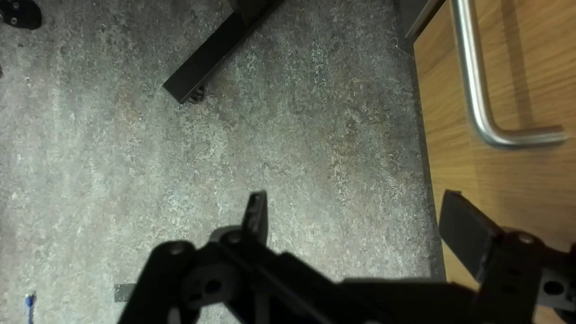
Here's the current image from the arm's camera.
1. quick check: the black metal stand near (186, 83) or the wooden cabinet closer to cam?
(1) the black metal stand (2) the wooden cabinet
2
